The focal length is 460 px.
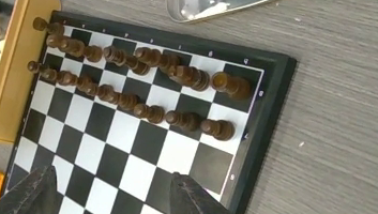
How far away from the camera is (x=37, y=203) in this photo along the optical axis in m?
0.110

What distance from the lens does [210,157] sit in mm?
354

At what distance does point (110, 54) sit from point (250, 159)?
0.137 meters

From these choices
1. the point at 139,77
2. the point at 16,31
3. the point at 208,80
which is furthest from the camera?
the point at 16,31

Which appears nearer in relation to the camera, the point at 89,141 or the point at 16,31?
the point at 89,141

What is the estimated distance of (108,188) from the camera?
1.332ft

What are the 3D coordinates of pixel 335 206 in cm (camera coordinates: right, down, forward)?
(9.4, 6.5, 31.5)

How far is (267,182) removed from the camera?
0.344 meters

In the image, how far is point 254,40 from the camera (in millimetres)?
370

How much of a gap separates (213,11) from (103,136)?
14.7cm

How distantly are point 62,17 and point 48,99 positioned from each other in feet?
0.291

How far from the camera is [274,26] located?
0.363 meters

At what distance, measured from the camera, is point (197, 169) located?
0.359 meters

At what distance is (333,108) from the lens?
0.328 m

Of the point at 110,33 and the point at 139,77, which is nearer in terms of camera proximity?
the point at 139,77

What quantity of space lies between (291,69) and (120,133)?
6.15 inches

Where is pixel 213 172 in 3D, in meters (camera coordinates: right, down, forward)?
(0.017, 0.049, 0.350)
